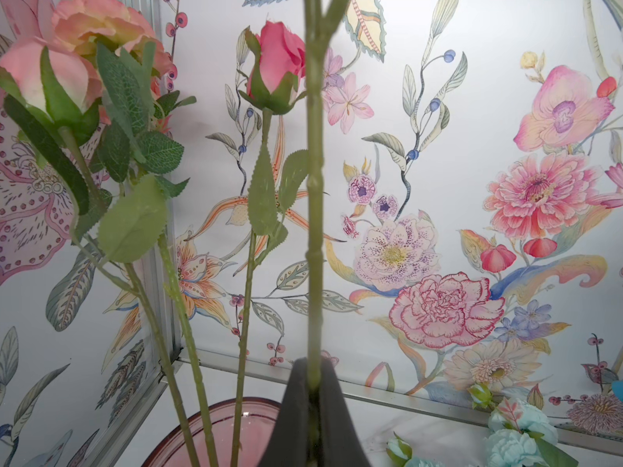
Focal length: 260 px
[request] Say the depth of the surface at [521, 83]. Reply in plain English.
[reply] The surface at [521, 83] is at a depth of 28.8 cm.
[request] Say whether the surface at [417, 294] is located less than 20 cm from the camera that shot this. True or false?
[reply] false
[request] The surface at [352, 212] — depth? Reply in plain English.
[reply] The surface at [352, 212] lies at roughly 36.4 cm from the camera.
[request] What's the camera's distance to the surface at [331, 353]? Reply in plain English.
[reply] Seen from the camera, the surface at [331, 353] lies at a depth of 45.1 cm.
